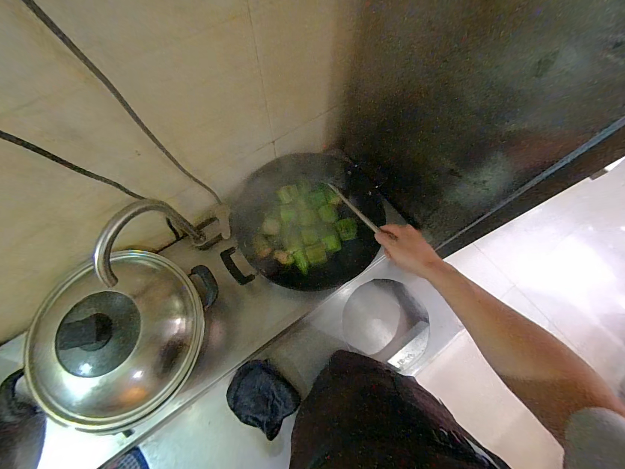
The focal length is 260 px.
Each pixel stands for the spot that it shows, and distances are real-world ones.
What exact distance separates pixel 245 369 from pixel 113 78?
0.681m

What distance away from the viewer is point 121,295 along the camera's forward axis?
20.40 inches

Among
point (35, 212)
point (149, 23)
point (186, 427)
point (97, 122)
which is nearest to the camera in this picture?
point (149, 23)

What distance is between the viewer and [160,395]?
52.6cm

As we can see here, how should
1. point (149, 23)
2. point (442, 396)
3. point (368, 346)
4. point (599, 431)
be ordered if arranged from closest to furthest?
point (599, 431), point (149, 23), point (368, 346), point (442, 396)

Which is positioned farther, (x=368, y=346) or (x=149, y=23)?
(x=368, y=346)

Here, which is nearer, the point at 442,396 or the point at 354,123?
the point at 354,123

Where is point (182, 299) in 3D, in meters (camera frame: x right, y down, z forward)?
(-0.289, 0.144, 0.587)

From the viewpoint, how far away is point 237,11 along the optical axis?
1.301ft

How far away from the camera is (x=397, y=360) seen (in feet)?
2.782

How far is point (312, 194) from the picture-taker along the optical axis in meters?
0.760

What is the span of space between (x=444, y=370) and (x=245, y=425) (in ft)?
3.094

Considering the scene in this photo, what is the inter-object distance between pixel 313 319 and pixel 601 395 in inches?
23.21

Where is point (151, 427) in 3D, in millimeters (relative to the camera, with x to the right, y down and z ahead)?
(-365, 439, 598)

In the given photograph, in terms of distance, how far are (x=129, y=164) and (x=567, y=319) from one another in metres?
1.922

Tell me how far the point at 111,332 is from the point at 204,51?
52.0 cm

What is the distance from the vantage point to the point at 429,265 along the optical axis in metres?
0.432

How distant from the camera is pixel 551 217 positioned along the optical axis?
1.374m

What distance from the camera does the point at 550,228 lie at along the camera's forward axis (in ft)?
4.560

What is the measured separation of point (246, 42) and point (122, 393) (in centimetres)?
67.7

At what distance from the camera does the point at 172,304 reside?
57.5 centimetres

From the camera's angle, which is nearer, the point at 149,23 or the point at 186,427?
the point at 149,23

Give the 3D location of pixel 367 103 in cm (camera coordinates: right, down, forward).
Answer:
(13.8, -33.0, 66.4)
